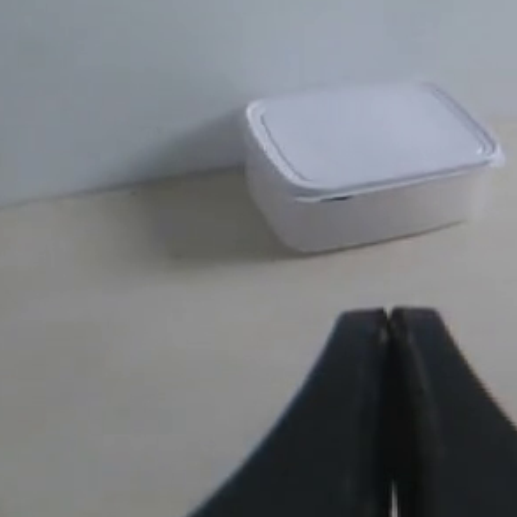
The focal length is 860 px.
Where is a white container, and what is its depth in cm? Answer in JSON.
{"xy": [366, 160], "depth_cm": 63.7}
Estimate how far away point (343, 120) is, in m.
0.681
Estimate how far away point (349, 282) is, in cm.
62.3
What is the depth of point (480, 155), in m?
0.664
